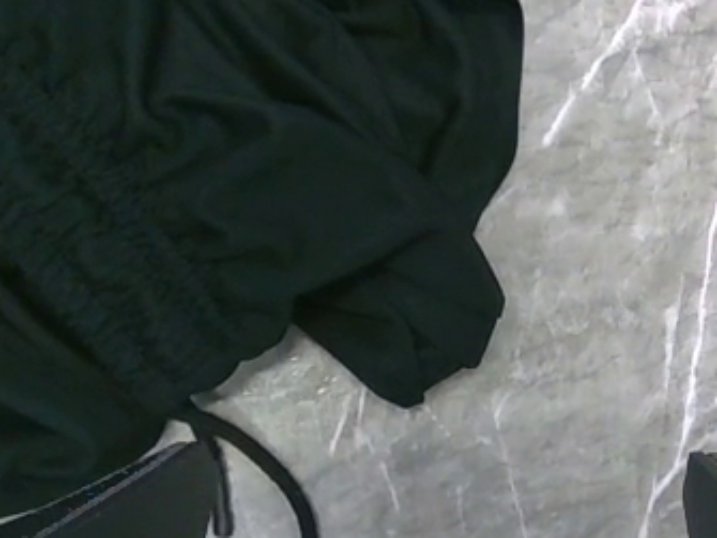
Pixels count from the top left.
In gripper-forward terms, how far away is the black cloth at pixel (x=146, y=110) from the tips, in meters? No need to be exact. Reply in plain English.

Ignoring sideways offset, the black cloth at pixel (x=146, y=110) is ahead of the fingertips along the gripper's pointing direction by 0.14 m.

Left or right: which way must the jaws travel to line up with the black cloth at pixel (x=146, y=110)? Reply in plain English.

In this image, the black cloth at pixel (x=146, y=110) sits on the gripper's left.

